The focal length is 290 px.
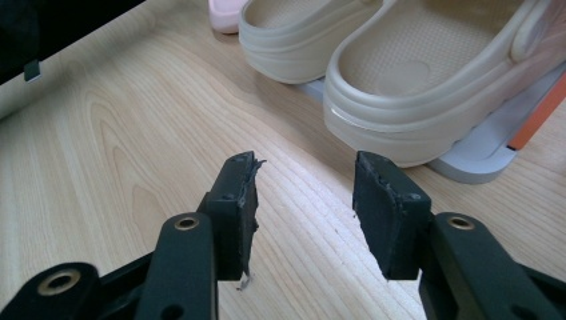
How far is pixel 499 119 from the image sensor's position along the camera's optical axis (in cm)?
18.7

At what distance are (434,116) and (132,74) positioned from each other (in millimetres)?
327

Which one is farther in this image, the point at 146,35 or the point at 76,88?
the point at 146,35

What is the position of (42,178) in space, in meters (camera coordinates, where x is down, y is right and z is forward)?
(0.018, -0.230, 0.275)

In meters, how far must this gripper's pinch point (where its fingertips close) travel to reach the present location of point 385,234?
0.04

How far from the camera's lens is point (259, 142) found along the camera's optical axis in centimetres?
23.7

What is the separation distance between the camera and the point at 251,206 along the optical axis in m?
0.09

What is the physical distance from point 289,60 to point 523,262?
0.19 meters

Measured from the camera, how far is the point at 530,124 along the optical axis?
16.3cm

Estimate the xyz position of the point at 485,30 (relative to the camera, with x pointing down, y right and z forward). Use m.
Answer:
(-0.089, 0.139, 0.197)

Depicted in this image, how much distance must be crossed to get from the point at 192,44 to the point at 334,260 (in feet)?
0.97

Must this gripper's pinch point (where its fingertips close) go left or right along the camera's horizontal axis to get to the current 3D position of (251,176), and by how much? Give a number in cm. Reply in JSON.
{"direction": "left", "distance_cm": 1.8}

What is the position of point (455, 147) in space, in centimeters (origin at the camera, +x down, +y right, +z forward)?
(-0.8, 11.0, 18.3)

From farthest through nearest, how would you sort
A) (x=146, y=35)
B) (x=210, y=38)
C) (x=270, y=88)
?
(x=146, y=35) → (x=210, y=38) → (x=270, y=88)

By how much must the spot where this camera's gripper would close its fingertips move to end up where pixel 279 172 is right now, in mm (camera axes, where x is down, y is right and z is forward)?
(3, -11, 104)

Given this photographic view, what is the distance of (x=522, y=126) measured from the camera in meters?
0.17

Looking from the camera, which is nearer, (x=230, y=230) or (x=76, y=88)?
(x=230, y=230)

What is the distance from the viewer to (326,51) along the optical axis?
8.97 inches

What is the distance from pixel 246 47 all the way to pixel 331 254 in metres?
0.17

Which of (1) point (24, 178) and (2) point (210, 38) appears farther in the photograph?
(2) point (210, 38)

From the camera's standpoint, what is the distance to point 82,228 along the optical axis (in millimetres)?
230

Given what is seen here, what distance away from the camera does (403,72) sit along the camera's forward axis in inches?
7.29

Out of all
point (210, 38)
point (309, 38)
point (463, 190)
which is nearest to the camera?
point (463, 190)

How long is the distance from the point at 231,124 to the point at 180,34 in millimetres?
188

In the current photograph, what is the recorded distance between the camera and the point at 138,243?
0.692 feet

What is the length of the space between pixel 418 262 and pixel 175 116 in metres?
0.26

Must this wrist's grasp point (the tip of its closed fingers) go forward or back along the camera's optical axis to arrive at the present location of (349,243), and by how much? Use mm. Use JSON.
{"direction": "forward", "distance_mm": 64}
